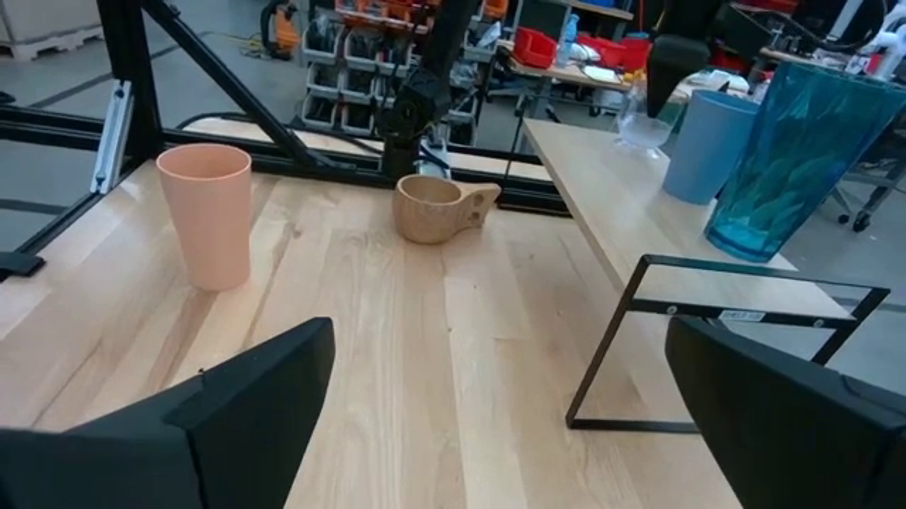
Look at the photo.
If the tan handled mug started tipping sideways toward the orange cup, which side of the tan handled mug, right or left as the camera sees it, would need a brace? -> left
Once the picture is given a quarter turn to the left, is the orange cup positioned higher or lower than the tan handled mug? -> lower
